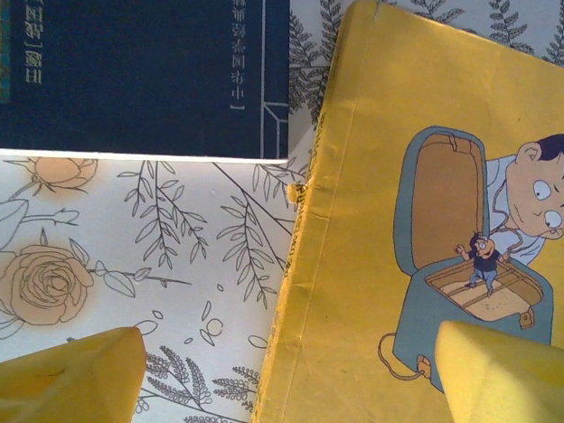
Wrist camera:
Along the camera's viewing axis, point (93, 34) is one hundred eight millimetres out.
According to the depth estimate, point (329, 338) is one hundred sixteen millimetres from the camera.
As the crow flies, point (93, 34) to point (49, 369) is ninety-five millimetres.
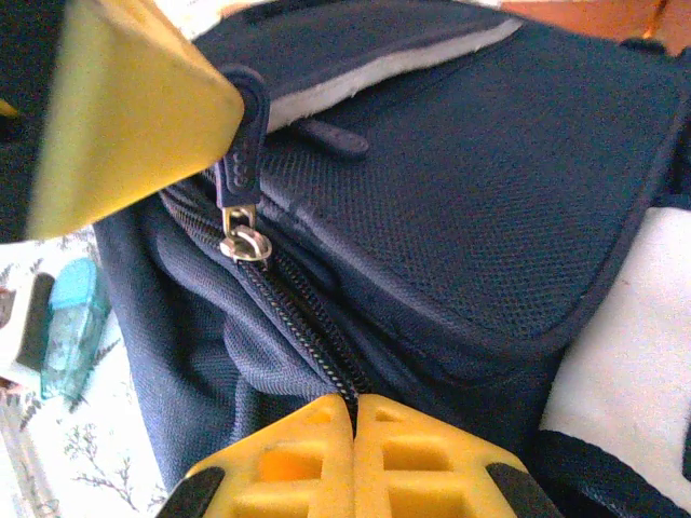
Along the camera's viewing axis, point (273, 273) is one hundred seven millimetres out.
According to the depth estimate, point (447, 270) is one hundred eight millimetres from the camera.
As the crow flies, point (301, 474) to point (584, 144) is one hundred fifty-eight millimetres.
